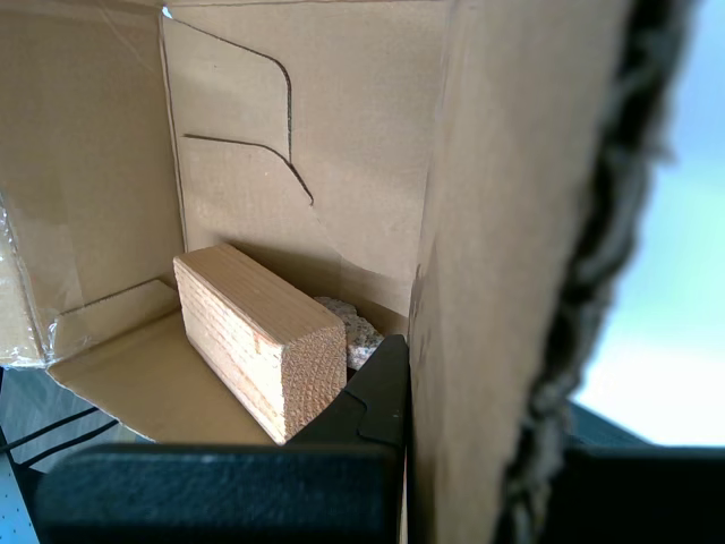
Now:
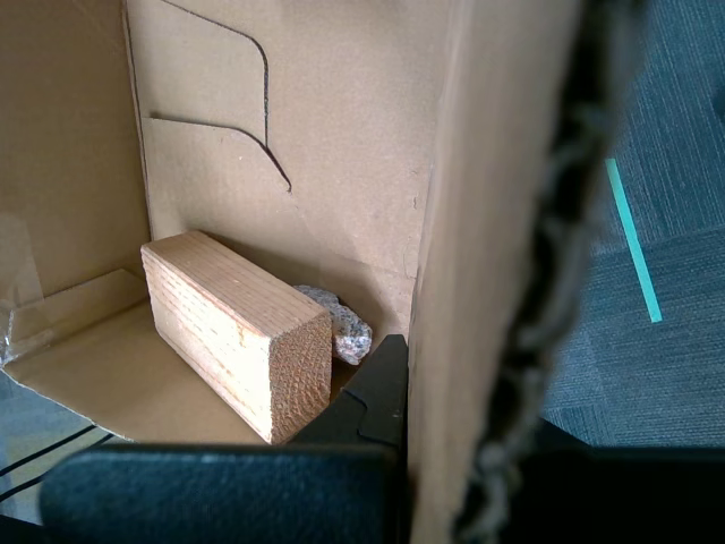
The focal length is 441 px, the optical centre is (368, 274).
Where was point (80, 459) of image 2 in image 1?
on the gripper
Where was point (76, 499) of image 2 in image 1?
on the gripper
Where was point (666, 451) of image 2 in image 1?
on the gripper
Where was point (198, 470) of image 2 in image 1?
on the gripper
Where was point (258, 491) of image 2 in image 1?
on the gripper
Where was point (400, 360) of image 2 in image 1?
on the gripper
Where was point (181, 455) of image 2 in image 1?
on the gripper
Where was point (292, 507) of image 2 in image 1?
on the gripper
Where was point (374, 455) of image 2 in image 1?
on the gripper
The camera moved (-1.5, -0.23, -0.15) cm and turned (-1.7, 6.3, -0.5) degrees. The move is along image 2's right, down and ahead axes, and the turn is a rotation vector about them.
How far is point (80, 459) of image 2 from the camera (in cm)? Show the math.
Match in image 1: it moves with the camera, so can't triangulate
Estimated depth ≈ 3.3 cm
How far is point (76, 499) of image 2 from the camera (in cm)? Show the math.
Match in image 1: it moves with the camera, so can't triangulate
Estimated depth ≈ 3.4 cm
